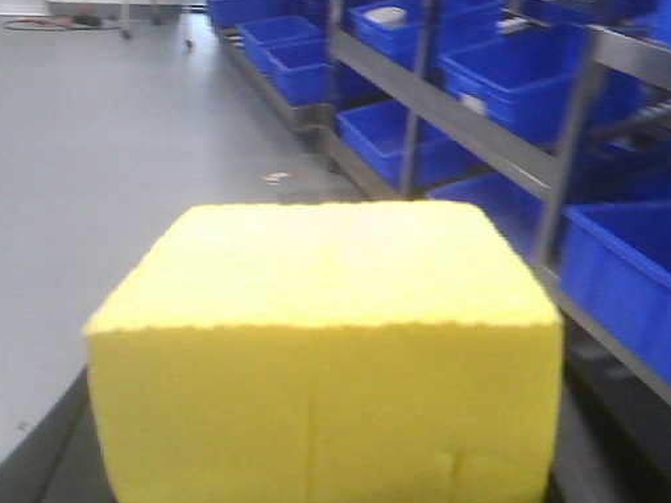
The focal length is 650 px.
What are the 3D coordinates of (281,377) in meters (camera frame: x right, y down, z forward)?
(-0.006, 0.014, 0.076)

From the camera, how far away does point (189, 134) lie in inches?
124.02

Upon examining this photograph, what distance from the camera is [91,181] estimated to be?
2625 mm

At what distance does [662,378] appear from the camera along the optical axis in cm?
110.1

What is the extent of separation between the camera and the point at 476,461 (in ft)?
0.272

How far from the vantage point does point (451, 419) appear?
0.080 metres

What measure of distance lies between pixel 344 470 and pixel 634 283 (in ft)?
3.677

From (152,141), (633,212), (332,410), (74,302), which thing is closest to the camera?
(332,410)

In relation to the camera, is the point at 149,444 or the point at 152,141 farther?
the point at 152,141

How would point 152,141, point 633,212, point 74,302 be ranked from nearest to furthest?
point 633,212, point 74,302, point 152,141

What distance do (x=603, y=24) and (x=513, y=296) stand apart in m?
1.116

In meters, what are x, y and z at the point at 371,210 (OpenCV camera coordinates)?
(0.006, -0.007, 0.103)

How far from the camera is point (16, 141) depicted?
293.2 centimetres

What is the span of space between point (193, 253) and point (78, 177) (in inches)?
108.85

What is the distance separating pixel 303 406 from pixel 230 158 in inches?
115.48

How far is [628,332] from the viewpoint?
44.68 inches

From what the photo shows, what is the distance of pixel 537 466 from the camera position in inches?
3.33

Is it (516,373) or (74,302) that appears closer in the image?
(516,373)

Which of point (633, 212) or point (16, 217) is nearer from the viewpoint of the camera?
point (633, 212)

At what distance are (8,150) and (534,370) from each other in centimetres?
314.9

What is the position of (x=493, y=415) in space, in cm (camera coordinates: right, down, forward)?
(1.9, 2.0, 8.0)

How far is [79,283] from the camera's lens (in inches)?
78.10
